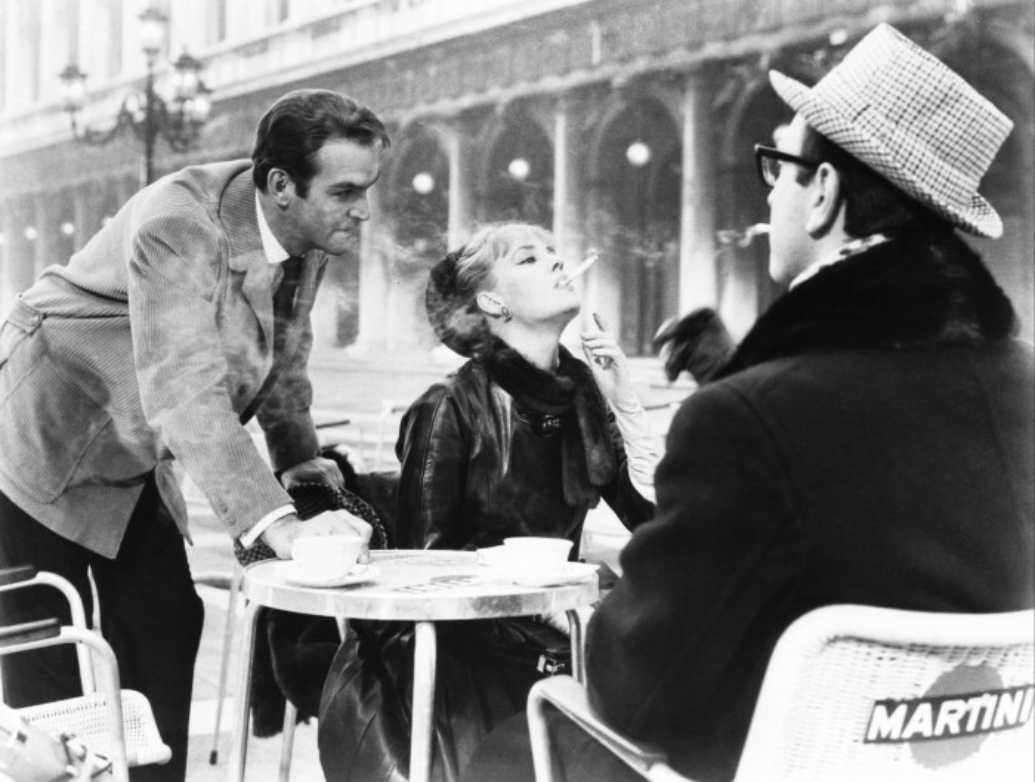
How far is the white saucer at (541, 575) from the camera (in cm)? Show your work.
Edges: (490, 573), (597, 569)
Physical size ≈ 16.2 cm
Size in the image = √((597 − 490)² + (573 − 569)²) = 107 px
Focal length ≈ 1170 px
Depth = focal length × physical size / size in the image = 1170 × 16.2 / 107 = 177.1 cm
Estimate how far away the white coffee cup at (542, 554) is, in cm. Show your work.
Edges: (503, 545), (572, 547)
Physical size ≈ 10.5 cm
Size in the image = √((572 − 503)² + (547 − 545)²) = 69 px
Depth = focal length × physical size / size in the image = 1170 × 10.5 / 69 = 178.0 cm
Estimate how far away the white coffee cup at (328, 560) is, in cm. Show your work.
Edges: (291, 554), (365, 554)
Physical size ≈ 10.7 cm
Size in the image = 365 − 291 = 74 px
Depth = focal length × physical size / size in the image = 1170 × 10.7 / 74 = 169.2 cm
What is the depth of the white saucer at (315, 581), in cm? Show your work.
Edges: (277, 573), (377, 576)
Physical size ≈ 14.9 cm
Size in the image = √((377 − 277)² + (576 − 573)²) = 100 px
Depth = focal length × physical size / size in the image = 1170 × 14.9 / 100 = 174.3 cm
